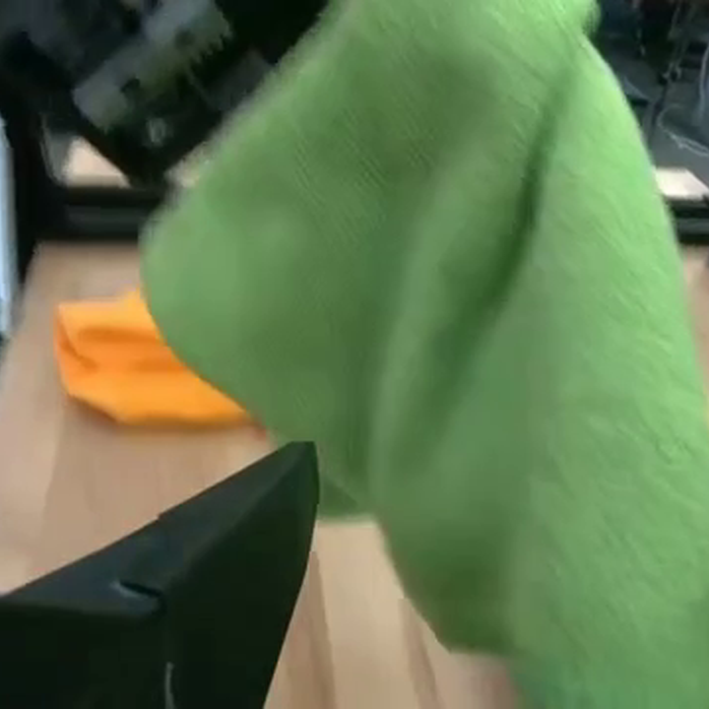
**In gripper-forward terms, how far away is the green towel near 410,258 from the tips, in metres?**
The green towel near 410,258: 0.006 m.

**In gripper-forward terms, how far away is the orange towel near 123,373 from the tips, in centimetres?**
Looks like 26.6 cm.

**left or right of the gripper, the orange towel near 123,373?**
Left!

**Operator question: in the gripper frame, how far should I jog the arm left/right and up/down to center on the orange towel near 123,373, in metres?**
The gripper should go 0.207 m left and 0.090 m down.

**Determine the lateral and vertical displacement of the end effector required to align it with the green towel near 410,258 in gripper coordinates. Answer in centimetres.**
To center the green towel near 410,258 on the tool axis, the gripper moves 1.6 cm left and 3.4 cm up.

